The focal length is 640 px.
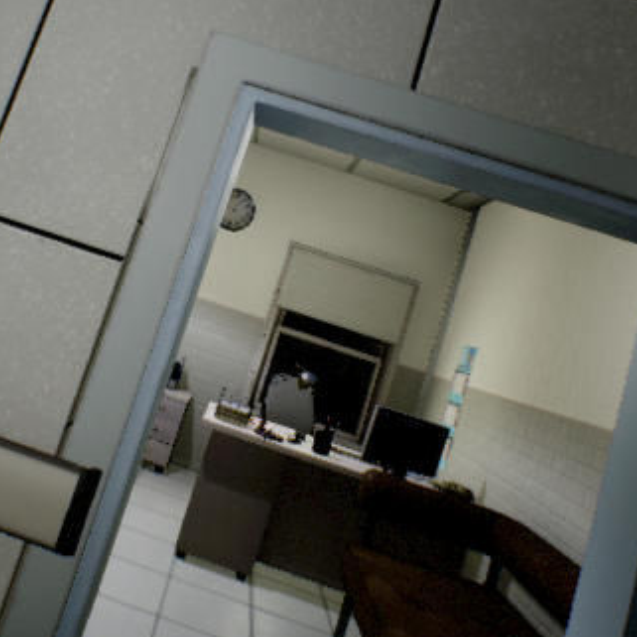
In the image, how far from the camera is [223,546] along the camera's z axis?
422cm

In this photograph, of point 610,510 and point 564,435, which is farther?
point 564,435

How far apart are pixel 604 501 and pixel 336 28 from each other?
1.32 meters

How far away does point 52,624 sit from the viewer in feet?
4.57

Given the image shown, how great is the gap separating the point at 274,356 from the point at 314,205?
160 cm

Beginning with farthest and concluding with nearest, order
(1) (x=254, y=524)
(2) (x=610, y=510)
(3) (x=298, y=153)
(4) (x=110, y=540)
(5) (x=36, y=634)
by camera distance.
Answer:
1. (3) (x=298, y=153)
2. (1) (x=254, y=524)
3. (2) (x=610, y=510)
4. (4) (x=110, y=540)
5. (5) (x=36, y=634)

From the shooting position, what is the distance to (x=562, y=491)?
3694 millimetres

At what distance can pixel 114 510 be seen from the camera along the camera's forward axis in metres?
1.43

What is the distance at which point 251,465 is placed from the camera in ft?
13.9

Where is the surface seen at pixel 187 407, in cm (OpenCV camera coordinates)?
(-128, 82, 613)

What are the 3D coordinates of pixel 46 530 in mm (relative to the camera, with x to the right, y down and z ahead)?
(-588, 446, 1371)

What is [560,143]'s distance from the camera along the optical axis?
152 cm

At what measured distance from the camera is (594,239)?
4054mm

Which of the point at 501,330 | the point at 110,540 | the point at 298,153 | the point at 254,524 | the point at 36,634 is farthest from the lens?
the point at 298,153

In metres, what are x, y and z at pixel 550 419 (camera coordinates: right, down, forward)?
(1.29, 0.54, 4.00)

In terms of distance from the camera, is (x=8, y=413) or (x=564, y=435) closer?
(x=8, y=413)

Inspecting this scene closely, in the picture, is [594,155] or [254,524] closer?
[594,155]

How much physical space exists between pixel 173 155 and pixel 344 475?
326cm

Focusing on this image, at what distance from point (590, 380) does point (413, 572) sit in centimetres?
140

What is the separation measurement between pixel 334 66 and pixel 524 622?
3185 mm

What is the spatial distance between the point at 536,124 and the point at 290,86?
0.59 m

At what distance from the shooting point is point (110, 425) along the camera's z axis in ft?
4.60

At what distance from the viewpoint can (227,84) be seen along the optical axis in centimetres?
143
